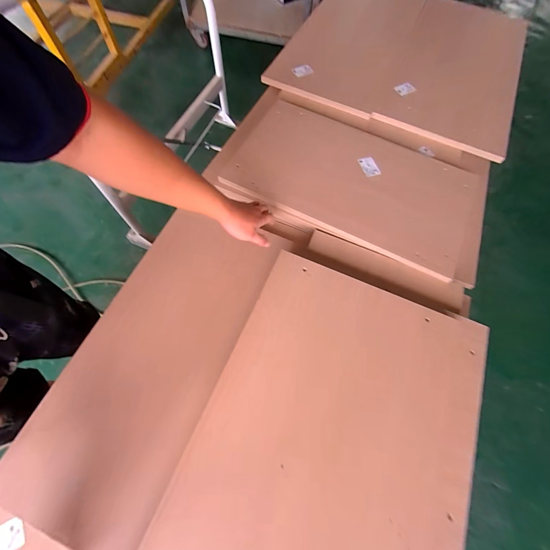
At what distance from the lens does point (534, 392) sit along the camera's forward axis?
3.762ft

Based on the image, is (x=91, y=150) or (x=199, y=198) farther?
(x=199, y=198)

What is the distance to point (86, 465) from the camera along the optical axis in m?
0.469

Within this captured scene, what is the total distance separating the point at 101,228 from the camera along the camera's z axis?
1.416 meters

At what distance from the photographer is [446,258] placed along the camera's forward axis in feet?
2.044

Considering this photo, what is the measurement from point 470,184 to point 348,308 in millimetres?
487

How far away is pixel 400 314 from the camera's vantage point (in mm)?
536

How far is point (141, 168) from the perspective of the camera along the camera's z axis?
0.361 m

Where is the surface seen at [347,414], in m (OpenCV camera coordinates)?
(0.132, 0.254, 0.492)

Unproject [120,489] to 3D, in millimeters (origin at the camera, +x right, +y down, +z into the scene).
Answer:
(-258, 360, 453)

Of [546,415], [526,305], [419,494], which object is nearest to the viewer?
[419,494]

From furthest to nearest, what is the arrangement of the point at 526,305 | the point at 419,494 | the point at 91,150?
the point at 526,305 > the point at 419,494 > the point at 91,150

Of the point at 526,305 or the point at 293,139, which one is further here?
the point at 526,305

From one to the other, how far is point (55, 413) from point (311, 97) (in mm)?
1011

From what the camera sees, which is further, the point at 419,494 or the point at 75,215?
the point at 75,215

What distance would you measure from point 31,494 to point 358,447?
0.548 meters

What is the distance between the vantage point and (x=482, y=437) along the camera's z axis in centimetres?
112.0

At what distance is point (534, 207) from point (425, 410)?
70.60 inches

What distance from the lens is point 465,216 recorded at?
0.668 meters

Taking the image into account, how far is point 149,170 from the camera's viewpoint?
369 mm

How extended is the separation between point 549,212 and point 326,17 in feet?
5.308

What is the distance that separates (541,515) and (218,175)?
5.319 ft

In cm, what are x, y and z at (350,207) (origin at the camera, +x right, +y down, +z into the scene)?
(18.9, -17.0, 67.9)
